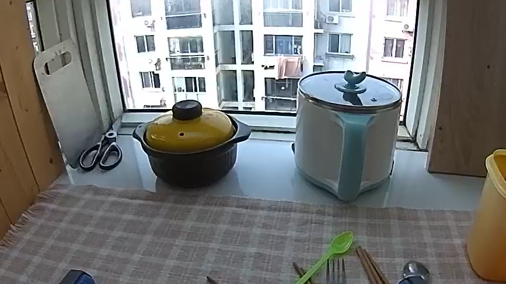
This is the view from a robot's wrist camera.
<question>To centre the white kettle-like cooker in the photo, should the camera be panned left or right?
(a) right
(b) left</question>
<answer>(a) right</answer>
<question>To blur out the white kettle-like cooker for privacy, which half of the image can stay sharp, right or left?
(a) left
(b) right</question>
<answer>(a) left</answer>
